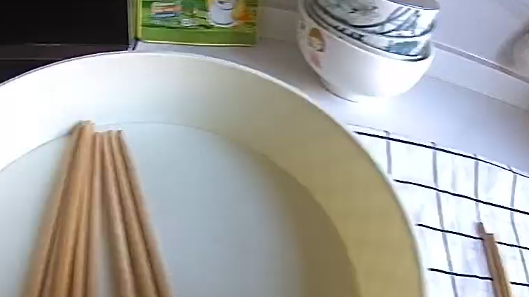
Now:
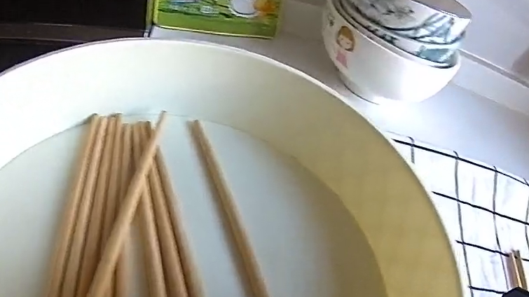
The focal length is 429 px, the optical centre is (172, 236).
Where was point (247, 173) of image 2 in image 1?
[219, 172]
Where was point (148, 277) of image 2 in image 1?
[117, 273]
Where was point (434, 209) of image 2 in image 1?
[393, 194]
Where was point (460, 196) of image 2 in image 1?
[439, 185]
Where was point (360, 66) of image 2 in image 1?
[333, 65]
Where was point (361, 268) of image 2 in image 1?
[330, 257]
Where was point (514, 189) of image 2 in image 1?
[497, 176]
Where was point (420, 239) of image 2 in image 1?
[383, 224]
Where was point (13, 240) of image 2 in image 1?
[2, 241]
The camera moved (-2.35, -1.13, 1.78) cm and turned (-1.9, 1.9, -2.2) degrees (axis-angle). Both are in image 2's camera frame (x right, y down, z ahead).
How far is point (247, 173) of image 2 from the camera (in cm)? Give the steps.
Same point in image 1: (219, 172)
Lens distortion: small
With the camera's turn undone = (219, 172) rotated by (1.9, -1.9, 2.2) degrees = (208, 159)
Shift in x = 208 - 247 = -39 px
Pixels from centre = 208 - 172 = 36 px
Depth = (focal length · move right - pixels from centre · move ahead) / shift = (429 · (-2.35) - 36 · 1.78) / (-39) = (-1008.15 - 64.08) / (-39) = -1072.23 / (-39) = 27.5 cm
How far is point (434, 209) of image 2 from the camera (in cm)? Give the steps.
Same point in image 1: (393, 194)
Lens distortion: too large to triangulate
Depth ≈ 19.4 cm
